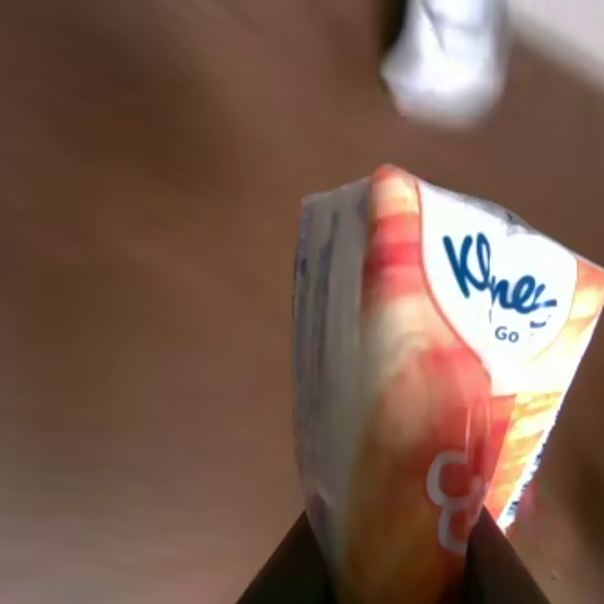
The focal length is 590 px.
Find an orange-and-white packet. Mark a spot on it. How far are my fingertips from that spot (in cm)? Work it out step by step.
Where the fingertips would meet: pixel (375, 535), depth ≈ 9.5 cm
Orange-and-white packet: pixel (447, 305), depth ≈ 7.3 cm
Ahead = object depth − fingertip depth = 7.3 − 9.5 = -2.2 cm
Right of the fingertips ≈ 0.9 cm
Down from the fingertips ≈ -3.6 cm
Distance = √(ahead² + right² + down²) = √((-2.2)² + 0.9² + (-3.6)²) = 4.3 cm
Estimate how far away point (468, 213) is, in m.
0.08
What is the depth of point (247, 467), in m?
0.40
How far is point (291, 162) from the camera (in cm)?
45.4
